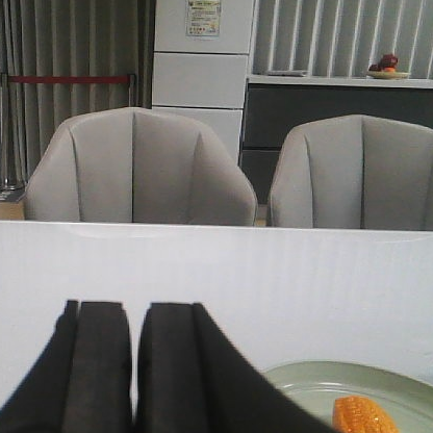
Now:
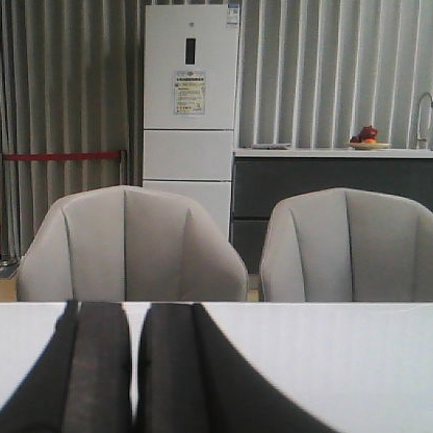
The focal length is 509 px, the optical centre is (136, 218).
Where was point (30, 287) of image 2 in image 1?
[38, 208]
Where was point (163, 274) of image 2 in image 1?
[171, 198]
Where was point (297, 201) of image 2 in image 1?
[312, 127]
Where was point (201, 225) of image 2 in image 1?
[211, 149]
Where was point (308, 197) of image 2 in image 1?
[324, 123]
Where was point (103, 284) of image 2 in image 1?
[110, 207]
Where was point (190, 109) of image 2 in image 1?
[204, 31]
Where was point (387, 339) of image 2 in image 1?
[395, 265]
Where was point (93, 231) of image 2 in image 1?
[101, 153]
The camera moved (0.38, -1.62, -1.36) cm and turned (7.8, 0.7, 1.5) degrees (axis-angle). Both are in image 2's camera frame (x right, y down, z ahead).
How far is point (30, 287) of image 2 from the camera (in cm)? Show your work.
Match in image 1: (38, 208)
Lens distortion: small
Corrected for the turn = (38, 208) rotated by (-7.8, -0.7, -1.5) degrees = (32, 280)
Disparity in y = 280 - 287 = -7 px, too small to triangulate
Depth ≈ 102.3 cm
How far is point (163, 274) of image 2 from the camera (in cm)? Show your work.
Match in image 1: (171, 198)
Lens distortion: small
Corrected for the turn = (171, 198) rotated by (-7.8, -0.7, -1.5) degrees = (165, 267)
Disparity in y = 267 - 274 = -7 px, too small to triangulate
Depth ≈ 114.8 cm
